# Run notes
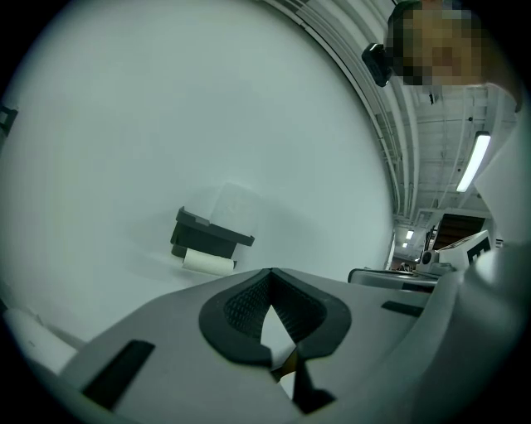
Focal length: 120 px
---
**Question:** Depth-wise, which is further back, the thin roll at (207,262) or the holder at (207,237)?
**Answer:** the holder

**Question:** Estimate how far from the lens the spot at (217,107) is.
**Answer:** 26.8 centimetres

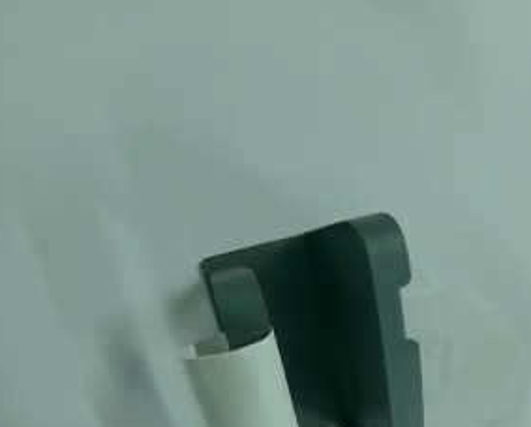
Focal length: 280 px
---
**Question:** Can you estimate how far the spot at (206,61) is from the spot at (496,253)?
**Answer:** 30.5 centimetres

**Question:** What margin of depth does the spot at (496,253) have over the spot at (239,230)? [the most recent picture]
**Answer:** 3.8 centimetres

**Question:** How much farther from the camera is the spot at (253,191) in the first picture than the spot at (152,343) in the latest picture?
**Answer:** 17.7 centimetres

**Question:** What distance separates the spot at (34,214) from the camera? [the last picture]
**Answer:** 17.7 centimetres

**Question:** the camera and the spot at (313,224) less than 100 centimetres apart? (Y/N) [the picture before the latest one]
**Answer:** Y

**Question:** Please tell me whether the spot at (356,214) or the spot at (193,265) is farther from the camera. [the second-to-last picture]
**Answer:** the spot at (356,214)

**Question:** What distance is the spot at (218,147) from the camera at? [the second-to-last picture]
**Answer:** 28.9 centimetres

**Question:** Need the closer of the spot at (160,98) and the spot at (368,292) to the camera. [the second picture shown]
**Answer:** the spot at (368,292)

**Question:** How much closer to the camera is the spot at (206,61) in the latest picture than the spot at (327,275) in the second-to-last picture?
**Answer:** 42.4 centimetres

